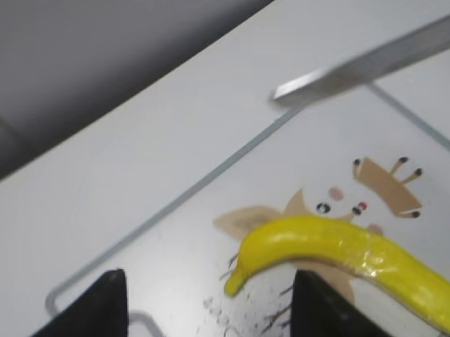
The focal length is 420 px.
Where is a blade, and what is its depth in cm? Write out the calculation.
Location: (368, 64)
Endpoints: (369, 50), (380, 76)
Span in pixels = √((380 − 369)² + (76 − 50)²) = 28 px
True span ≈ 3.0 cm
Distance from the camera = focal length × true span / span in pixels = 420 × 3.0 / 28 = 45.0 cm
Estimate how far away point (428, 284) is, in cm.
30.0
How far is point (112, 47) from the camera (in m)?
0.430
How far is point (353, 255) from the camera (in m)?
0.315
